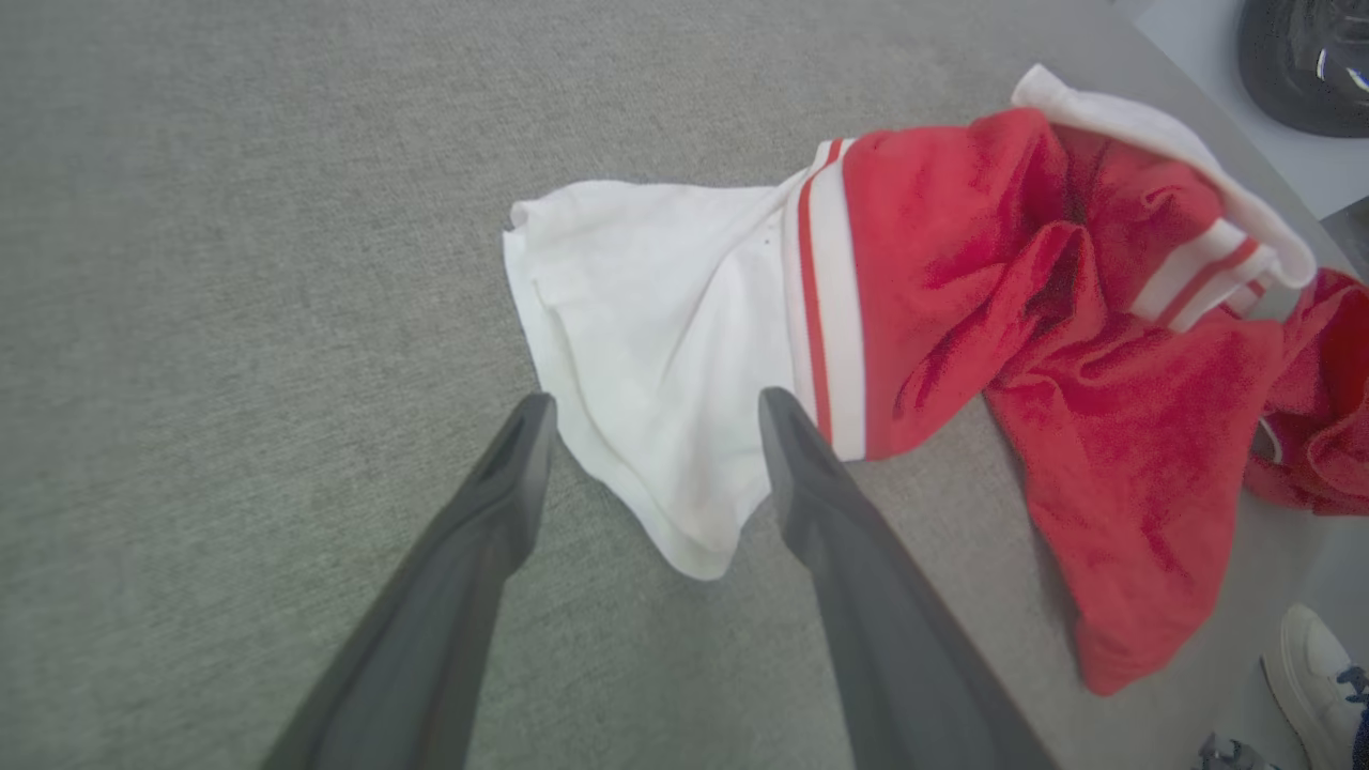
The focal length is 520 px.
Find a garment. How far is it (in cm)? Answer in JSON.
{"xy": [1029, 258], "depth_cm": 14.5}
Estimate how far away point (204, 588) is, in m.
0.11
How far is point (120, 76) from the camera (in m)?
0.15
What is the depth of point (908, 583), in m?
0.06
